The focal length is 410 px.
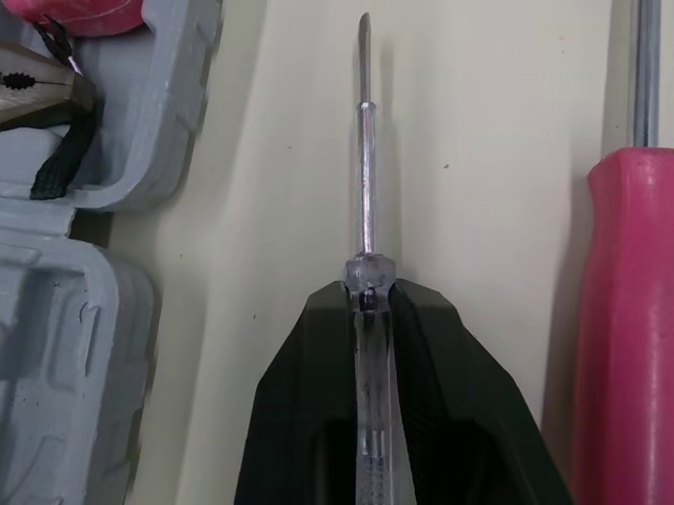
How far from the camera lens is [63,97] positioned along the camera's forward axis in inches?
4.20

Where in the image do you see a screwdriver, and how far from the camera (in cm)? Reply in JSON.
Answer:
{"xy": [363, 159], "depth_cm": 10.6}

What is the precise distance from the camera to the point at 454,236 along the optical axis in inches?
4.12

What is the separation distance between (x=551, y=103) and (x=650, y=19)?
3.1cm

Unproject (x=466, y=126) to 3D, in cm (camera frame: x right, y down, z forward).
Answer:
(3.4, -3.4, 10.8)

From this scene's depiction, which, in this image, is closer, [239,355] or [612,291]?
[612,291]

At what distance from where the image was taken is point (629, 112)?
0.102 meters

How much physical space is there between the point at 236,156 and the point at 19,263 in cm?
5.9

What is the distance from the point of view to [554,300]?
99mm

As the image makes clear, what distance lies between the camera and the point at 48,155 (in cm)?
10.3

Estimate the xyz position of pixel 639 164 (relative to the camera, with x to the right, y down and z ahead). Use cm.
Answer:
(6.4, -1.9, 8.6)

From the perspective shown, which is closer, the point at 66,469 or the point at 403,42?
the point at 66,469

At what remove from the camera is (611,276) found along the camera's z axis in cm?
8.6

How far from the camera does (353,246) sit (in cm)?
10.8

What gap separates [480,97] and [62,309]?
0.125 m

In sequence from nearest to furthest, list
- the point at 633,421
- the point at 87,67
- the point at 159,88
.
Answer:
1. the point at 633,421
2. the point at 159,88
3. the point at 87,67

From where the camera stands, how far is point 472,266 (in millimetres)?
103

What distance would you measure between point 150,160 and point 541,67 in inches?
4.01
